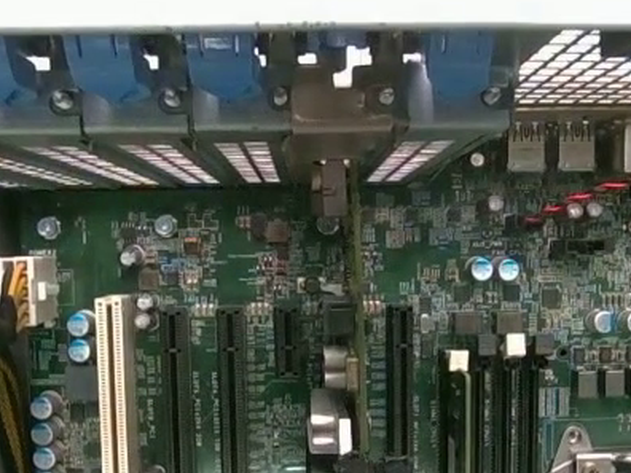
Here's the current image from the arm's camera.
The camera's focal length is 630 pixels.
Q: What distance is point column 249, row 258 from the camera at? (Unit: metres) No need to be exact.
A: I'd estimate 0.23 m.
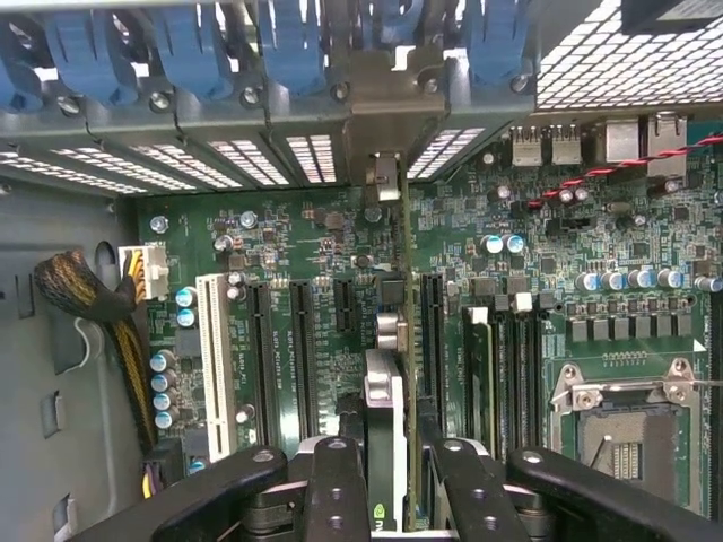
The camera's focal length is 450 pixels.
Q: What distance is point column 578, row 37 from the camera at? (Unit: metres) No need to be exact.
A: I'd estimate 0.11 m.
